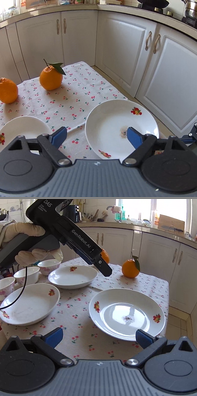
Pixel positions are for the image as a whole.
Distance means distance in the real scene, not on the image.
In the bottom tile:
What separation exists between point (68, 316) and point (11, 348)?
0.200 meters

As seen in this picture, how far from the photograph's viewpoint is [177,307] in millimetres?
1019

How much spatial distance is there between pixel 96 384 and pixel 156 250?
1136mm

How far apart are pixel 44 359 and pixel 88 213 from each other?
201.0 cm

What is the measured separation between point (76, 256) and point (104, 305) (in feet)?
4.400

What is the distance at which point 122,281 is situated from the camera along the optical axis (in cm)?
44.1

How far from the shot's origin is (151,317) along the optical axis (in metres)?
0.256

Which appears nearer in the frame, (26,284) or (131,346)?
(131,346)

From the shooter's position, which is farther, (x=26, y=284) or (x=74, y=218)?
(x=74, y=218)

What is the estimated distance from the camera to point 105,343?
0.206 meters

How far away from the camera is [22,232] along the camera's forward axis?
12.7 centimetres

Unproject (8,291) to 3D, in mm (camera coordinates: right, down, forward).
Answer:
(-298, -22, 286)

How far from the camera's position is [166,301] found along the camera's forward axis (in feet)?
1.134

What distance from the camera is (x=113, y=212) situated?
1177 mm

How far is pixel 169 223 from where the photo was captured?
3.172ft

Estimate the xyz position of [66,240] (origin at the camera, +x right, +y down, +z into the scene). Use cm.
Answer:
(-5.2, -9.3, 16.1)

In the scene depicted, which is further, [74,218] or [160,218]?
[74,218]
